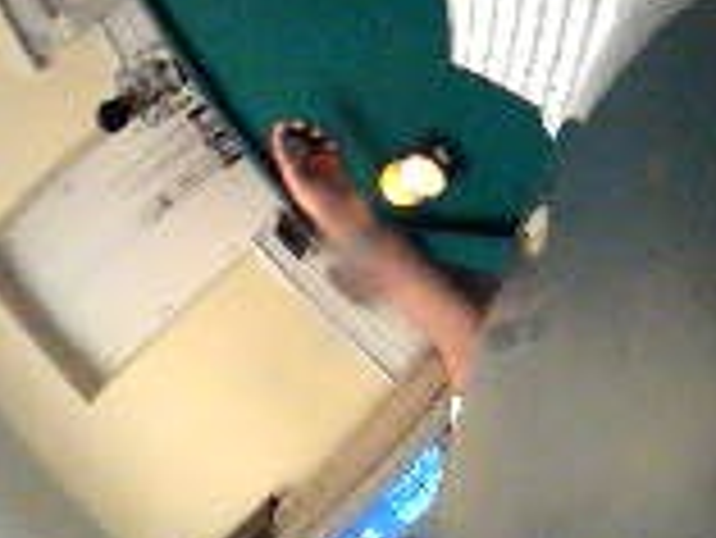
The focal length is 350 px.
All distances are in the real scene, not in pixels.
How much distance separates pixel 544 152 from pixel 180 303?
3003 millimetres

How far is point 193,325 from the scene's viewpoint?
272.6 cm

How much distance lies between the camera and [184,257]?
277.6 centimetres

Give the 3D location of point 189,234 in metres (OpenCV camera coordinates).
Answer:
(-1.366, -0.222, 2.769)

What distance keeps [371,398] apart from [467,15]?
9.462 feet

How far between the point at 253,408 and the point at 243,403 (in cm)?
7.6

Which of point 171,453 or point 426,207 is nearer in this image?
point 426,207

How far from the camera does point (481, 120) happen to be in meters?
0.27

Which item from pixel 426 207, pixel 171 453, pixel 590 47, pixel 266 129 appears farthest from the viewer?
pixel 171 453

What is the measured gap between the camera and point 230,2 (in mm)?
444

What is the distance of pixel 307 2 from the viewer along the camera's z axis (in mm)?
313

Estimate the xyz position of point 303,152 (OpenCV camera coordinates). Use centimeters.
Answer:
(-6.7, -13.4, 40.2)

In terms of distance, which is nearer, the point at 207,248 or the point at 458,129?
the point at 458,129

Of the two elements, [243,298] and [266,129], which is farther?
[243,298]

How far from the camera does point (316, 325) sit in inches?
111.66

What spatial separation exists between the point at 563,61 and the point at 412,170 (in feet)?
0.70

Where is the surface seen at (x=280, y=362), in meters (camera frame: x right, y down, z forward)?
(-0.597, 0.729, 2.760)

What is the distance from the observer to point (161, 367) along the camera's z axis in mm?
2645

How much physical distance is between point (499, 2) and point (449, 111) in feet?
0.56

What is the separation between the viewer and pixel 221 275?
110.61 inches

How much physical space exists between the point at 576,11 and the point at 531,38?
2.8 centimetres

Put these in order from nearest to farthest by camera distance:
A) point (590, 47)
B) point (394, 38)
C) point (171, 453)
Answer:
point (590, 47), point (394, 38), point (171, 453)

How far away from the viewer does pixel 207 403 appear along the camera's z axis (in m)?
2.64
